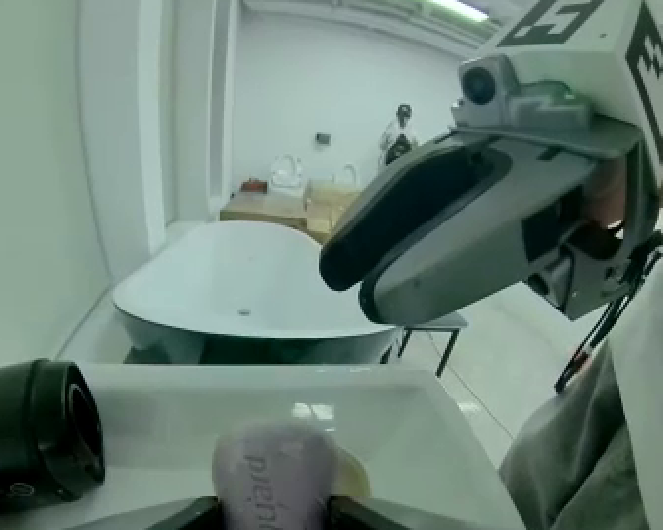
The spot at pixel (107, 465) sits 11 centimetres from the camera.
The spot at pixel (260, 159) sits 394 centimetres from the camera.
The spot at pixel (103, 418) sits 13 centimetres from the camera.
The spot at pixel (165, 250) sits 105 centimetres from the camera.
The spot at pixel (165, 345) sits 45 centimetres from the camera.
